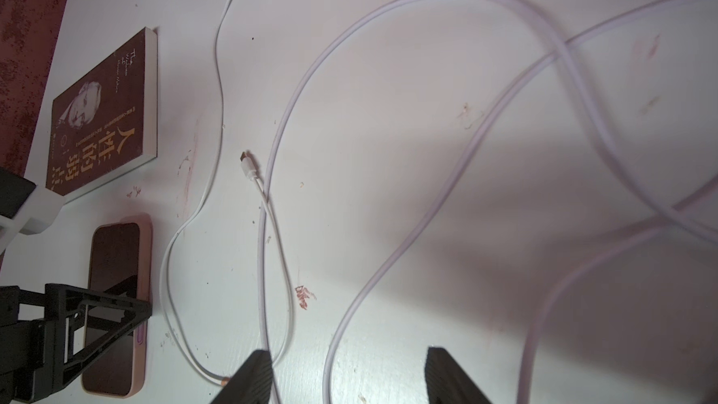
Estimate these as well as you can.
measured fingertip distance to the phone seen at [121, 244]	0.294 m
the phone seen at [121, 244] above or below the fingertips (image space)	above
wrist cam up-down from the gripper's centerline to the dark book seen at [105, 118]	0.037 m up
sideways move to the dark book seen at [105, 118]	0.284 m left
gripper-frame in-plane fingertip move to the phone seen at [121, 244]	0.230 m left, 0.064 m down
